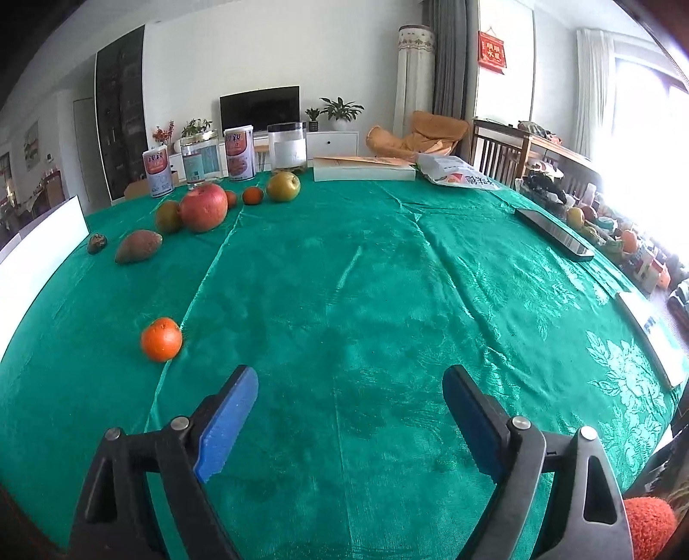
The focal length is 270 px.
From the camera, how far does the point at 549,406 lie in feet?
0.430

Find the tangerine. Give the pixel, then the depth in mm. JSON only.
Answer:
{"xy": [160, 339], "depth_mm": 145}

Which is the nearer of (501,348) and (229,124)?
(501,348)

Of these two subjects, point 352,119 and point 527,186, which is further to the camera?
point 352,119

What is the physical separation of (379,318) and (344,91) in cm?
297.9

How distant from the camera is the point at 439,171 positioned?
462mm

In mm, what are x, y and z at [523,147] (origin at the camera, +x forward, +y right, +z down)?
(1338, 1225, -1039)

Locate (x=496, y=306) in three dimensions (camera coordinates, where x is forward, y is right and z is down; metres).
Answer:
(0.209, 0.131, 0.009)

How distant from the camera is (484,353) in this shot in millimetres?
170

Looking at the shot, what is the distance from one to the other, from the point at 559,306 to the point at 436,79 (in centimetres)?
282.4

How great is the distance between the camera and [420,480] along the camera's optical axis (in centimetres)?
10.7

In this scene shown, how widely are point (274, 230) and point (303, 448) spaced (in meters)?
0.255

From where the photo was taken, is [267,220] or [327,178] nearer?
[267,220]

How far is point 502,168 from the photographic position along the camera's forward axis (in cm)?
164.4

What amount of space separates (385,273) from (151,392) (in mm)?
216

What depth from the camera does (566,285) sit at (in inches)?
9.37

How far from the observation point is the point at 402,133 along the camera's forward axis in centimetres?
234.3

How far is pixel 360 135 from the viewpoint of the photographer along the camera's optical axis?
2.531 metres
